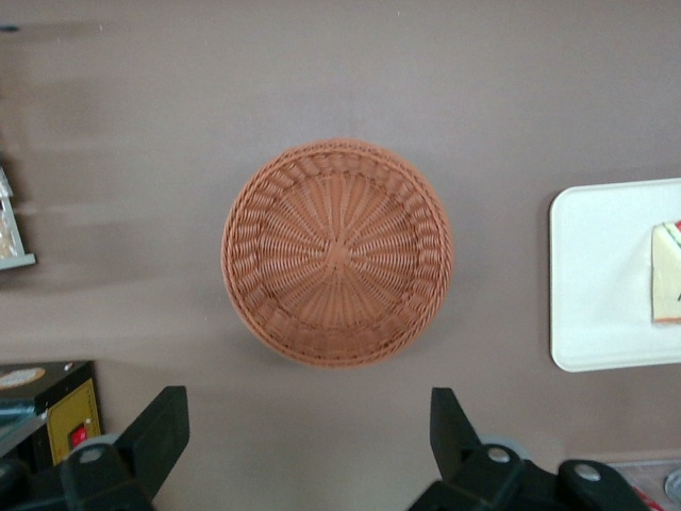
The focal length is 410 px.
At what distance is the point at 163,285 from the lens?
58.0cm

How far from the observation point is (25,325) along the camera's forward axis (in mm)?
586

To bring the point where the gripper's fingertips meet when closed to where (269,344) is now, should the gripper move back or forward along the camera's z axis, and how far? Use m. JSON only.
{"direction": "forward", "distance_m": 0.375}

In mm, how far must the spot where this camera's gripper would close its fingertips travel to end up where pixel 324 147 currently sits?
384

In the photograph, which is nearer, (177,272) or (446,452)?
(446,452)

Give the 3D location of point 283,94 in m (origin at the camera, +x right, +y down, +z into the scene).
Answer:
(-0.079, -0.220, 0.543)

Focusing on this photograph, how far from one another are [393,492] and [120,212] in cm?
57.5

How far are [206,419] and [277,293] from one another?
0.226 metres

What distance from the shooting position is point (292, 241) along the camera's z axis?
560mm

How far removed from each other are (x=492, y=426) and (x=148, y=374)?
1.692 feet

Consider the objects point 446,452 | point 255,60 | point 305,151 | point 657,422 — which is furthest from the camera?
point 657,422

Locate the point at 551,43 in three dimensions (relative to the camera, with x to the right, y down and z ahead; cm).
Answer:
(27.3, -28.6, 53.7)

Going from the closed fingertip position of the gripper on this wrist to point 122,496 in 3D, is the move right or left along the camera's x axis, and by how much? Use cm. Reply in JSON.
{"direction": "left", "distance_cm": 3.3}

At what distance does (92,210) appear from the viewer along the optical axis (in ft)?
1.847

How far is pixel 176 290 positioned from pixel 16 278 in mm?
224

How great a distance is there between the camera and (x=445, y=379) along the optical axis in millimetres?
606

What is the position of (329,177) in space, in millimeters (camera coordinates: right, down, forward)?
(-19, -111, 546)

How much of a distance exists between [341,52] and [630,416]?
67.3 centimetres

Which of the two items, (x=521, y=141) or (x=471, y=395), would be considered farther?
(x=471, y=395)

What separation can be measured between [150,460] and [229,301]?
18.78 inches

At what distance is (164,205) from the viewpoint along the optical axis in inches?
22.17

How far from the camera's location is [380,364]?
0.601 metres

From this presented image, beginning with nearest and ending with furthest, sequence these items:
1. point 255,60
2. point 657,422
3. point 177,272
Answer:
1. point 255,60
2. point 177,272
3. point 657,422

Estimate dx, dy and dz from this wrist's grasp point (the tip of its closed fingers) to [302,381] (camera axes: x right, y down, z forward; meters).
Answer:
(-0.047, 0.124, 0.440)

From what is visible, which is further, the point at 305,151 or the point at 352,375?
the point at 352,375

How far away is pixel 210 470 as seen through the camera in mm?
624

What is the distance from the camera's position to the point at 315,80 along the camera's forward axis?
1.773 ft
